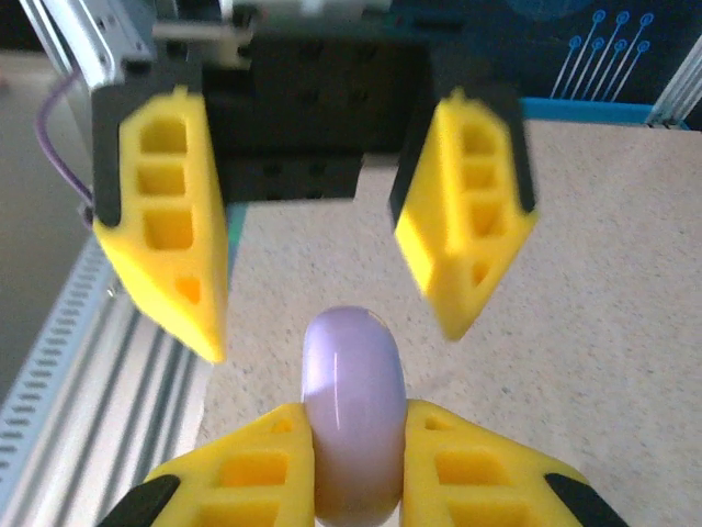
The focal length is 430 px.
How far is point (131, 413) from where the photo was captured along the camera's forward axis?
37.5cm

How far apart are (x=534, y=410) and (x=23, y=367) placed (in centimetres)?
47.7

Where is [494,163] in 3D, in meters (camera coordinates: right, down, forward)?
(0.039, -0.029, 0.117)

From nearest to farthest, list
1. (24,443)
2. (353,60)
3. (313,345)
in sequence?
(313,345)
(353,60)
(24,443)

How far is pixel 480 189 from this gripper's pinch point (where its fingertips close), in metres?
0.072

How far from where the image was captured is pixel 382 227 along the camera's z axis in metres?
0.527

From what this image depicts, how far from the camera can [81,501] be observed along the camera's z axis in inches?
13.05

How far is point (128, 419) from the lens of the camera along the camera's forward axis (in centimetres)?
37.1

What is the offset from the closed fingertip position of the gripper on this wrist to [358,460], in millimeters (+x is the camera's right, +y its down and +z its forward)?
(0, 0, -16)

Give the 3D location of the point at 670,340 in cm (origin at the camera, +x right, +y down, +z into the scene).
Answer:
(33.9, 7.8, 45.2)

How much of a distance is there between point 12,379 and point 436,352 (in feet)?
1.300

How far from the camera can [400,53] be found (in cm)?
12.7

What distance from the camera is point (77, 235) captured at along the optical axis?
19.42 inches

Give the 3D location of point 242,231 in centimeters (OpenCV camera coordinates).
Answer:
(-13.0, -4.4, 51.1)

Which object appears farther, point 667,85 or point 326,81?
point 667,85

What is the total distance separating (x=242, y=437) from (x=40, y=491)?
0.372 meters

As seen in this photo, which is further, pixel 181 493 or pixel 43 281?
pixel 43 281

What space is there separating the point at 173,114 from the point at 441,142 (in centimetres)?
6.9

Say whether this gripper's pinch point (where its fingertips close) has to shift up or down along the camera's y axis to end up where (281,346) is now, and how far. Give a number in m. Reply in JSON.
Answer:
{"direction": "down", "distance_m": 0.042}

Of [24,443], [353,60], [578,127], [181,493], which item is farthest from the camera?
[578,127]

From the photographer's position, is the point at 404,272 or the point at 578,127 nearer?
the point at 404,272

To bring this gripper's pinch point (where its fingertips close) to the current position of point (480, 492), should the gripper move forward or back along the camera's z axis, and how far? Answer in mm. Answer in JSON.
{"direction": "back", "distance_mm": 35}

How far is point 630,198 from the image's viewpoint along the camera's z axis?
0.589 metres

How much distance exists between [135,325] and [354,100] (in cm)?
37.9

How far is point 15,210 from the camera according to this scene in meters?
0.510

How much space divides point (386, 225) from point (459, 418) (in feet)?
1.499

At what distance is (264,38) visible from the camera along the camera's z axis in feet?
0.384
